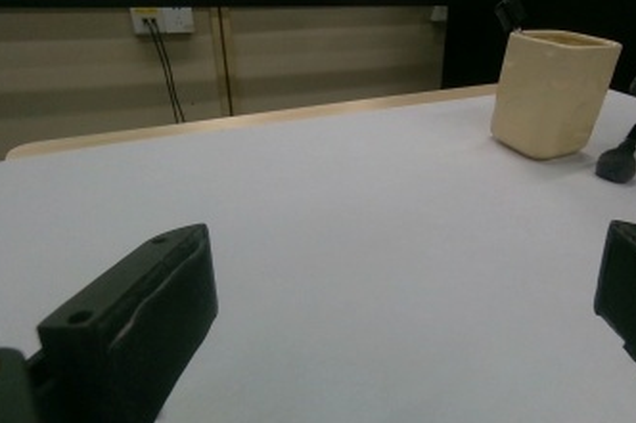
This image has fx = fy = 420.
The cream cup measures 98 mm across.
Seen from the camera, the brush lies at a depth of 377 mm.
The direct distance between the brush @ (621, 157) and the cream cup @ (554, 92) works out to 86 mm.
